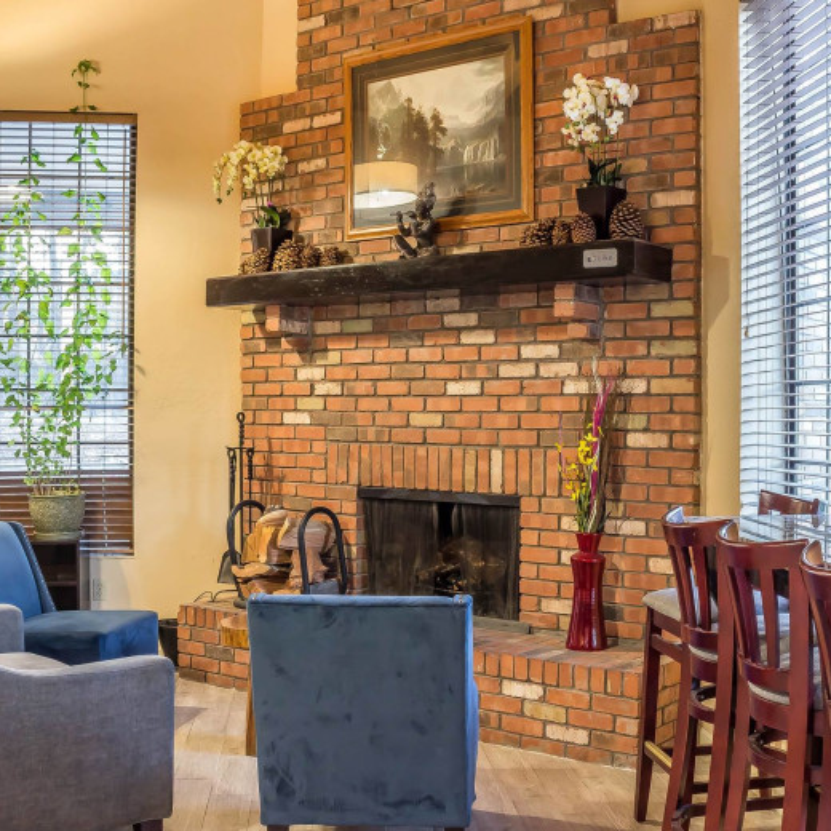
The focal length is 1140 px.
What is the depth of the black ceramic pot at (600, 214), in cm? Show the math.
Edges: (601, 185), (601, 239)
Real span ≈ 21.1 cm
Apparent span = 239 - 185 = 54 px
Depth = focal length · real span / apparent span = 1140 · 21.1 / 54 = 445.4 cm
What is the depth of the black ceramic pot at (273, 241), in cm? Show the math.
Edges: (250, 237), (292, 237)
Real span ≈ 19.8 cm
Apparent span = 292 - 250 = 42 px
Depth = focal length · real span / apparent span = 1140 · 19.8 / 42 = 537.4 cm
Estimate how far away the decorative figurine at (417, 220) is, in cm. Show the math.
Edges: (427, 182), (426, 256)
Real span ≈ 32.0 cm
Apparent span = √((427 - 426)² + (256 - 182)²) = 74 px
Depth = focal length · real span / apparent span = 1140 · 32.0 / 74 = 493.0 cm
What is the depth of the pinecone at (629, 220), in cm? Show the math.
Edges: (626, 200), (626, 239)
Real span ≈ 15.3 cm
Apparent span = 239 - 200 = 39 px
Depth = focal length · real span / apparent span = 1140 · 15.3 / 39 = 447.2 cm
